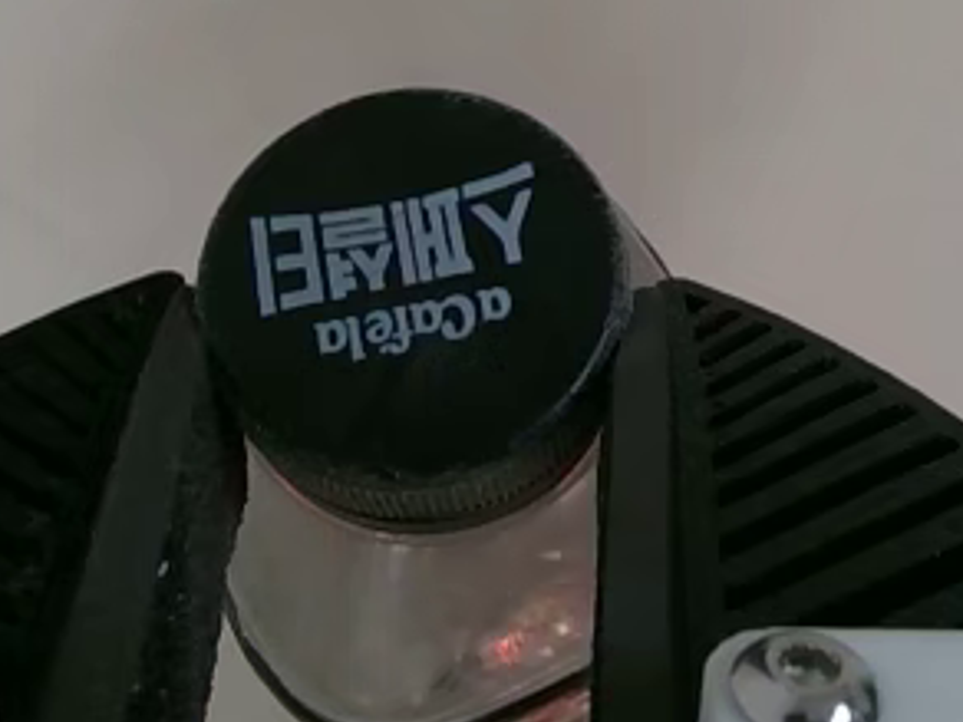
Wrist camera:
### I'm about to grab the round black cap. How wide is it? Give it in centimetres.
3.9 cm

